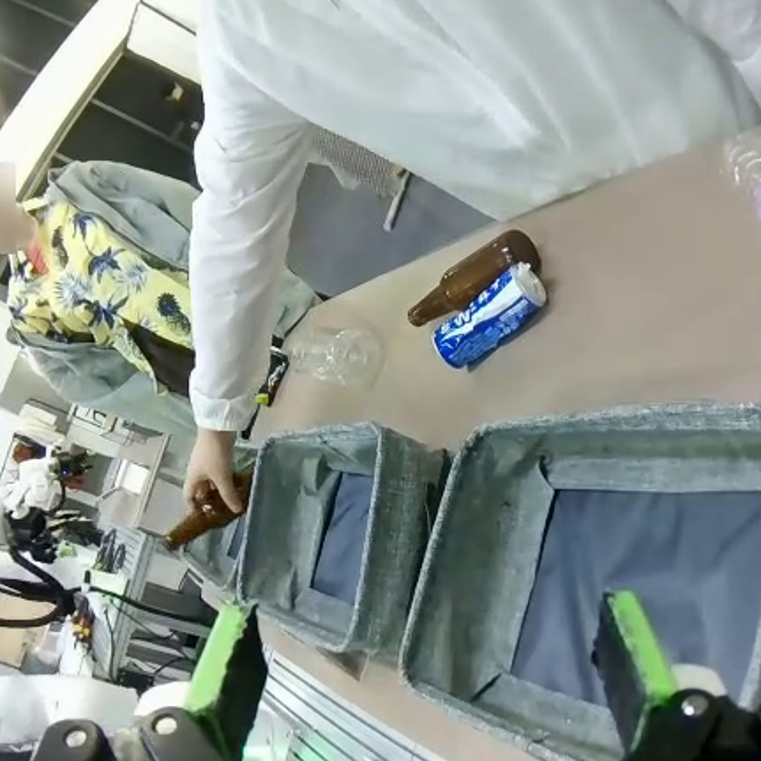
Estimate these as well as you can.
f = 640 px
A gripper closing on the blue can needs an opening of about 5.1 centimeters.
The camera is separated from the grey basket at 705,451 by 40.2 centimeters.
